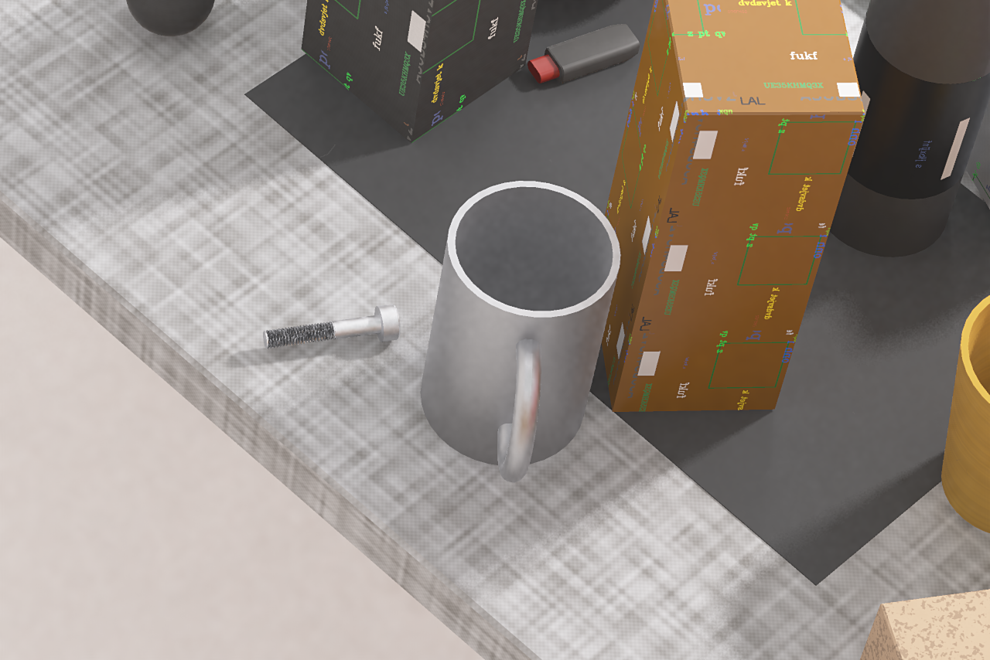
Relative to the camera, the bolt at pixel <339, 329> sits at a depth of 5.1 feet.
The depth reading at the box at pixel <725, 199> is 4.8 feet.
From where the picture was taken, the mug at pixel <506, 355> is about 4.9 feet away.
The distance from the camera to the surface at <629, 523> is 5.0 feet.
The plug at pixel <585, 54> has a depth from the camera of 5.5 feet.
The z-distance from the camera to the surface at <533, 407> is 4.8 feet.
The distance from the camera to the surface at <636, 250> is 5.0 feet.
